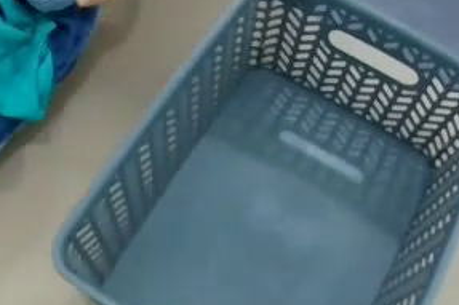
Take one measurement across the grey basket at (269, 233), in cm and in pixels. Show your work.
Real size ≈ 22.1 cm
Edge pixels: (150, 113), (442, 278)
Size in pixels = √((442 - 150)² + (278 - 113)²) = 335 px
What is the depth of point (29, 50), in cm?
45.2
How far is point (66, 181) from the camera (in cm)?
49.6
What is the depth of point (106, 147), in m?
0.510
